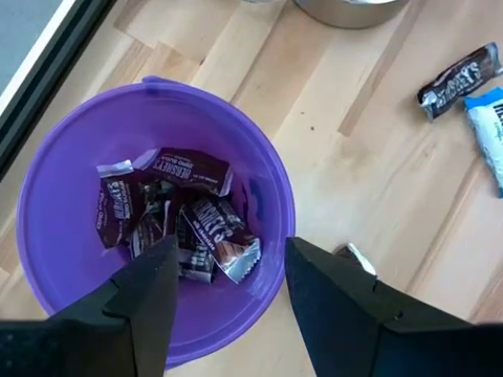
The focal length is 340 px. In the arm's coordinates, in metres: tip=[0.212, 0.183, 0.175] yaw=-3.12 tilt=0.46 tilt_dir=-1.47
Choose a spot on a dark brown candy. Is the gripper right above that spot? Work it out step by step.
Dark brown candy: at (477, 68)
Spot straight below the gripper: (225, 239)
Gap right in the picture ≈ 0.215 m
Gap up in the picture ≈ 0.141 m
Picture right, in the arm's axes = (cos(yaw), sin(yaw)) = (cos(-3.12), sin(-3.12)) = (-1.000, -0.022)
Picture up, in the arm's axes = (-sin(yaw), cos(yaw)) = (0.022, -1.000)
Move = gap right * picture right + gap up * picture up = 0.215 * (-1.000, -0.022) + 0.141 * (0.022, -1.000) = (-0.212, -0.146) m
Goal = tip + move = (0.212, 0.183) + (-0.212, -0.146) = (0.000, 0.037) m
Distance to move = sqrt((-0.212)^2 + (-0.146)^2) = 0.257 m
Lined up (within 0.02 m)? 0.257 >= 0.02, so no
